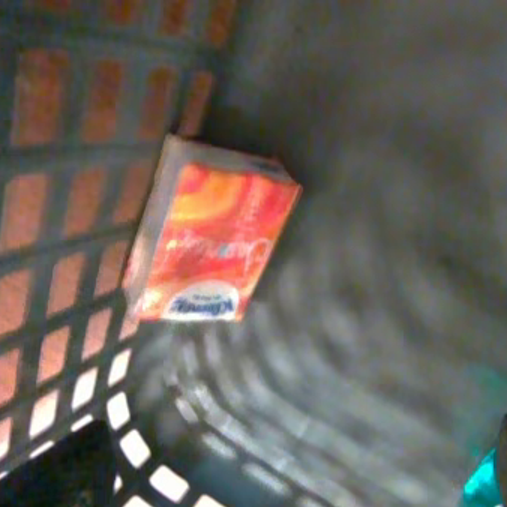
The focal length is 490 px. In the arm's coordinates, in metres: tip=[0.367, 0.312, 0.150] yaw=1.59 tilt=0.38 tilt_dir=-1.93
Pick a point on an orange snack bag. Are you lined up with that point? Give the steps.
Orange snack bag: at (222, 200)
Going straight down, the gripper lands at: (410, 263)
Error right in the picture ≈ -0.065 m
Error up in the picture ≈ 0.029 m
Picture right, in the arm's axes = (cos(yaw), sin(yaw)) = (cos(1.59), sin(1.59)) = (-0.019, 1.000)
Picture up, in the arm's axes = (-sin(yaw), cos(yaw)) = (-1.000, -0.019)
Move = error right × picture right + error up × picture up = -0.065 × (-0.019, 1.000) + 0.029 × (-1.000, -0.019) = (-0.028, -0.066) m
New position = tip + move = (0.367, 0.312) + (-0.028, -0.066) = (0.339, 0.246) m
Length of the move = √((-0.028)² + (-0.066)²) = 0.072 m
Lined up (within 0.02 m)? 0.072 ≥ 0.02, so no
